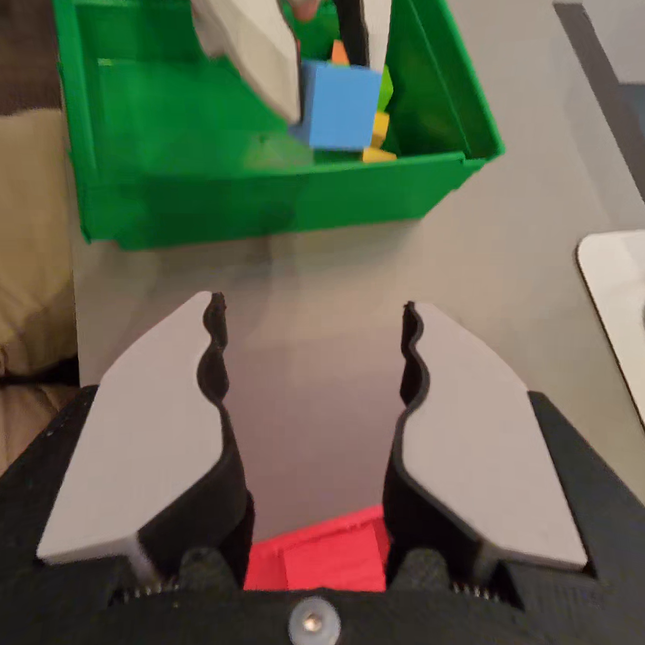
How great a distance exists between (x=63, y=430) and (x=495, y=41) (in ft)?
2.004

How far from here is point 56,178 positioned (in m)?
0.354

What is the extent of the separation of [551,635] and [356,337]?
11.87 inches

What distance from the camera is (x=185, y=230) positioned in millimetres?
309

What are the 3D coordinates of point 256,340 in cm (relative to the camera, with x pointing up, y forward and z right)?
(-1.5, 32.8, -5.2)

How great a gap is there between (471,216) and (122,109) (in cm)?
33.0

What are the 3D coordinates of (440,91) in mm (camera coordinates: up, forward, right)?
(190, 360, 97)

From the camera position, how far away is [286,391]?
0.321 meters

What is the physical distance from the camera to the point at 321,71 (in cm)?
14.5

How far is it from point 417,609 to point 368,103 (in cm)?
15.4

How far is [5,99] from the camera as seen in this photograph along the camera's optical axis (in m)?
1.086

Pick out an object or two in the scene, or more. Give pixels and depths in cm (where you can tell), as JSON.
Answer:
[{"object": "green bin", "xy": [272, 188], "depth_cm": 28.0}, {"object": "blue cube", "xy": [338, 111], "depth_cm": 15.3}, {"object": "grey table", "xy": [494, 171]}]

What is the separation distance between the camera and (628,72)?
553mm

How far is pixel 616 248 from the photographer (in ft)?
1.457

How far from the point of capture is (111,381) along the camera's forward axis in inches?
3.49
